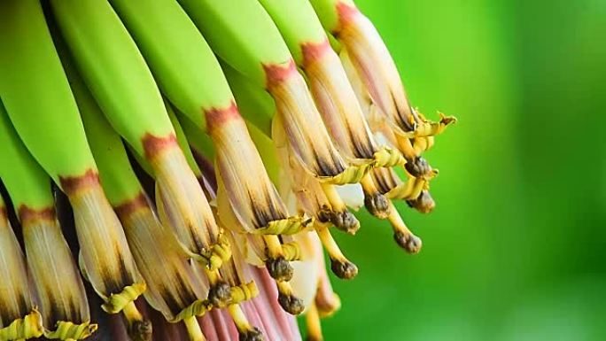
the point at <343, 205> to the green banana at <142, 220> straight line:
0.07 metres.
the green banana at <142, 220> depth (from camera):
0.54 metres.
the point at <55, 264> depth estimate:
0.53 metres.
the point at <343, 205> observed depth:
0.56 metres.
